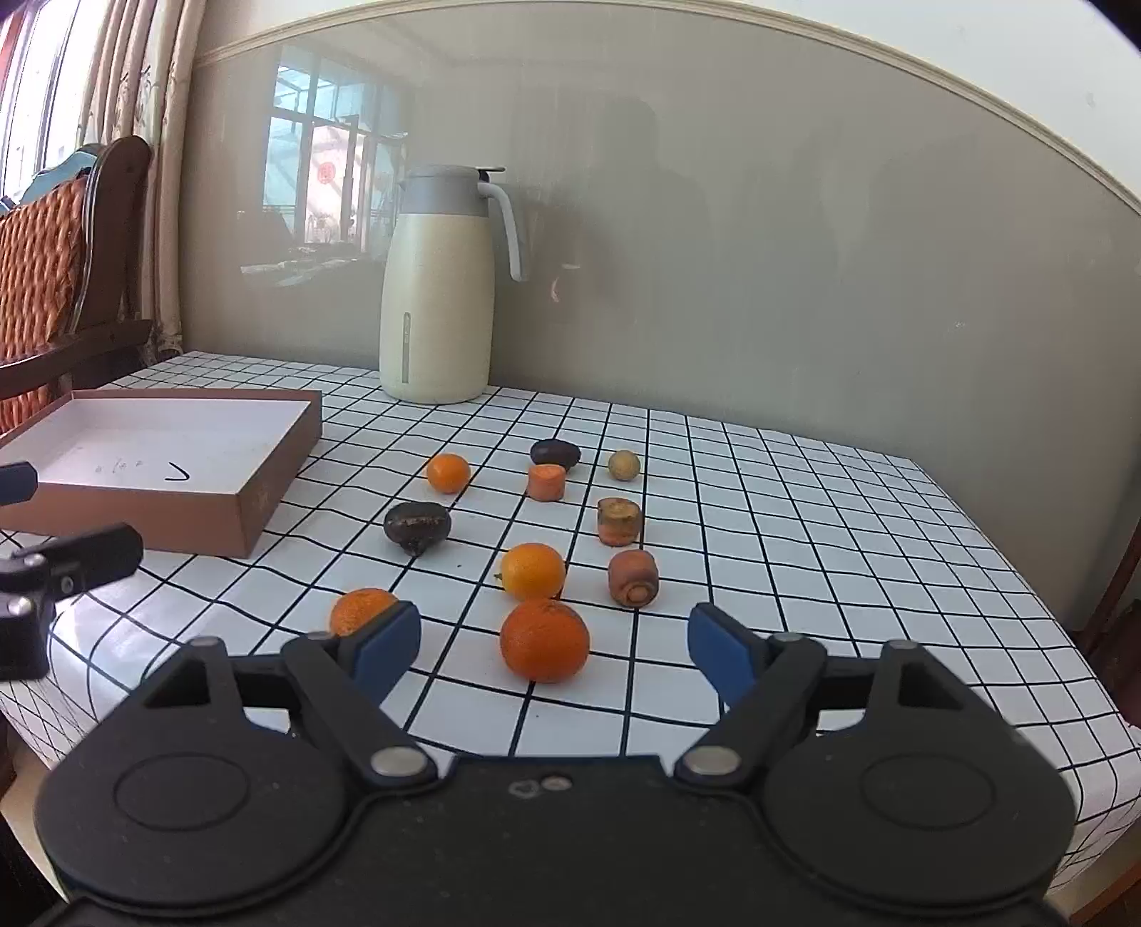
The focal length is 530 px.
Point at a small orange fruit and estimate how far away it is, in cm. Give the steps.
Position in the image: (544, 639)
Opposite edges: (500, 641), (589, 641)
Apparent size = 589 - 500 = 89 px
Actual size ≈ 4.2 cm
Distance from the camera = focal length * actual size / apparent size = 530 * 4.2 / 89 = 25.0 cm
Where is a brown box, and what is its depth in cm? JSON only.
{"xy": [113, 455], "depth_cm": 38.2}
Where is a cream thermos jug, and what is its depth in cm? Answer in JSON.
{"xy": [437, 297], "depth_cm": 53.7}
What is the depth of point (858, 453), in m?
0.61
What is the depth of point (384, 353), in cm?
57.7
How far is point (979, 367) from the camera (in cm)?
56.4
